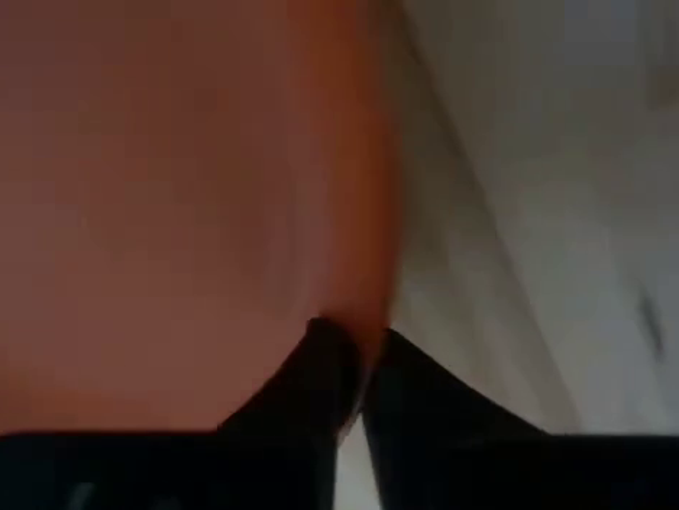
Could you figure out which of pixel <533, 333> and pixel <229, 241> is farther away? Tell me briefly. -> Farther: pixel <229, 241>
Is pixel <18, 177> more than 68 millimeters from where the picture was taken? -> yep
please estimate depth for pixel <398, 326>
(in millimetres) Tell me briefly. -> 104 millimeters from the camera.
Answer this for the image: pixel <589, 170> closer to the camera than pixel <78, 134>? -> yep
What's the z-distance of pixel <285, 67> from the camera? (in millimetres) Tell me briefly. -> Roughly 85 millimeters from the viewpoint.
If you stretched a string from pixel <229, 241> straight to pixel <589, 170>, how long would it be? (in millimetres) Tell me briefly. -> Estimated: 74 millimeters.
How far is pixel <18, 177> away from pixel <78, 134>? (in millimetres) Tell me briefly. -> Somewhere around 22 millimeters.
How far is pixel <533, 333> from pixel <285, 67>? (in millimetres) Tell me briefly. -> 66 millimeters
